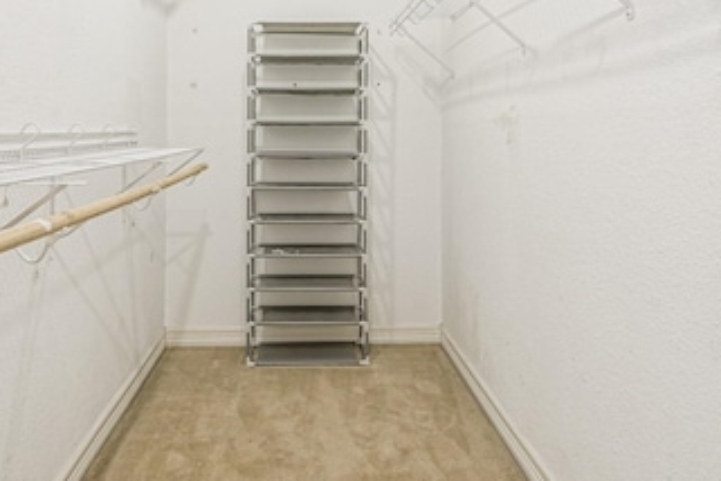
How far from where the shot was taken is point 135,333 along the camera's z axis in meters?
2.35

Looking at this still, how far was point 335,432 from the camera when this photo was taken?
7.00 ft

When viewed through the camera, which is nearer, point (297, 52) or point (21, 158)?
point (21, 158)

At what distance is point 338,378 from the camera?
102 inches

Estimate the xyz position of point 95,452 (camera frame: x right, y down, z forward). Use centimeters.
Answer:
(-90, 70, 185)

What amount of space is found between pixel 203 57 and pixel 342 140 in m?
0.86

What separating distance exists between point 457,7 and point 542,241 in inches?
52.6

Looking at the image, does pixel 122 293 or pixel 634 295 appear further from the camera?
pixel 122 293

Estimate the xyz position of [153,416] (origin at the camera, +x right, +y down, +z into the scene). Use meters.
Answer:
(-0.83, 0.68, 2.17)

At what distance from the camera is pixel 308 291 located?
9.20 feet

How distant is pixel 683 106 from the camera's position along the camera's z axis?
1.07 m

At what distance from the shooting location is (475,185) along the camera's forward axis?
7.83 feet

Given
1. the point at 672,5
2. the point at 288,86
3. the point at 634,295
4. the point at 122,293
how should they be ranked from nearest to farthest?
the point at 672,5 < the point at 634,295 < the point at 122,293 < the point at 288,86

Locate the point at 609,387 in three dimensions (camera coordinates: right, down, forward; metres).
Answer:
(0.57, 0.33, 1.41)

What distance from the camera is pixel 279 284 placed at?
2.79 metres

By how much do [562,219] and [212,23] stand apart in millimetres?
2031

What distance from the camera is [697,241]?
1.07 meters

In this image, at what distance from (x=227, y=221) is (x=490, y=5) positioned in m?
1.69

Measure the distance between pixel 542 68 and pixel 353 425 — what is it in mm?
1452

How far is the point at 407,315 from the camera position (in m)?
3.07

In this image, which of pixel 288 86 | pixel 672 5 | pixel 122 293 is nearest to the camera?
pixel 672 5

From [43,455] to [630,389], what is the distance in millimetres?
1483

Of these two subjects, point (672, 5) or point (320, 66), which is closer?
point (672, 5)
